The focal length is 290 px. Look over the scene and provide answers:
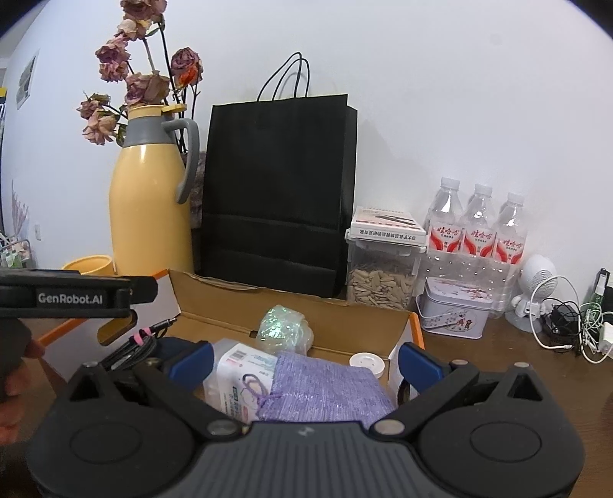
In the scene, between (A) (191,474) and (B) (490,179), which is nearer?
(A) (191,474)

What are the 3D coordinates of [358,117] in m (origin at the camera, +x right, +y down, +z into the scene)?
(0.092, -0.285, 0.451)

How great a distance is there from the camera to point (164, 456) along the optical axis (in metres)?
0.042

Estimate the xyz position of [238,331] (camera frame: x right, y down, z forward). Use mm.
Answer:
(-89, 73, 362)

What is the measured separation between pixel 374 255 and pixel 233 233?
9.53 inches

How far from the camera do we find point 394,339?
0.311 m

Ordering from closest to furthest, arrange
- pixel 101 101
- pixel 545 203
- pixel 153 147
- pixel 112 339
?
pixel 112 339, pixel 153 147, pixel 545 203, pixel 101 101

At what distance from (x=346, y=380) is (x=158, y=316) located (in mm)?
267

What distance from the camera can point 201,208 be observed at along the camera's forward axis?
0.487 m

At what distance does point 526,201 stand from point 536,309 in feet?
0.650

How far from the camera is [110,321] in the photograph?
0.879 ft

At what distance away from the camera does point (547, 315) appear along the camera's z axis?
39.6cm

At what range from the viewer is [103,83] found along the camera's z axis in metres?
0.591

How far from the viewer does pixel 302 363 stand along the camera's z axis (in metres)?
0.211

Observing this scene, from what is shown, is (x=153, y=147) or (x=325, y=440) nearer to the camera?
(x=325, y=440)

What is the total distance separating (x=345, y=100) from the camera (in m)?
0.338

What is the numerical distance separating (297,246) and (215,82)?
0.430 metres

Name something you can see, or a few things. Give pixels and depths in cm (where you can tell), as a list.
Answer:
- purple knit pouch (326, 387): 18.6 cm
- seed jar (379, 280): 40.2 cm
- open cardboard box (238, 303): 35.2 cm
- white round cap (366, 362)
- tin (456, 312): 37.0 cm
- white tissue pack (238, 372): 20.2 cm
